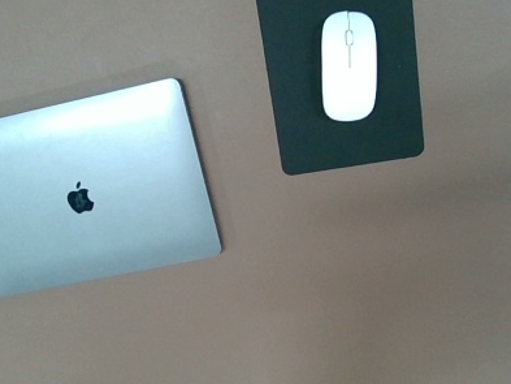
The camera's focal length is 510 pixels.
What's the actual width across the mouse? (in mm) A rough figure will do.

58mm

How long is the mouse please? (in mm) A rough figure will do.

114mm

